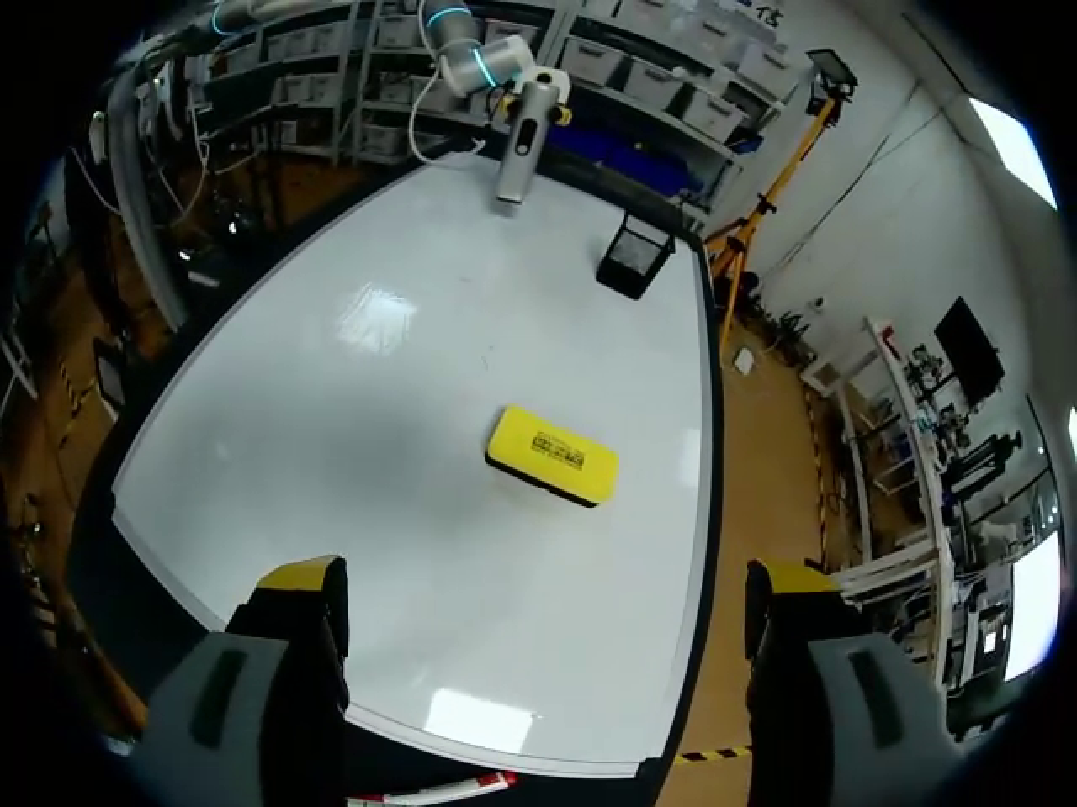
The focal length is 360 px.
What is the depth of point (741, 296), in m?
2.164
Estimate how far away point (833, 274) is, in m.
1.896
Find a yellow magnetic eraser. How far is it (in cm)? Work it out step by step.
Position in the image: (532, 449)
Edges: (495, 432), (615, 486)
Apparent size = sqrt((615 - 495)**2 + (486 - 432)**2) = 132 px
Actual size ~ 11.0 cm
Distance from the camera = focal length * actual size / apparent size = 360 * 11.0 / 132 = 30.0 cm
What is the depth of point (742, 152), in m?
1.265
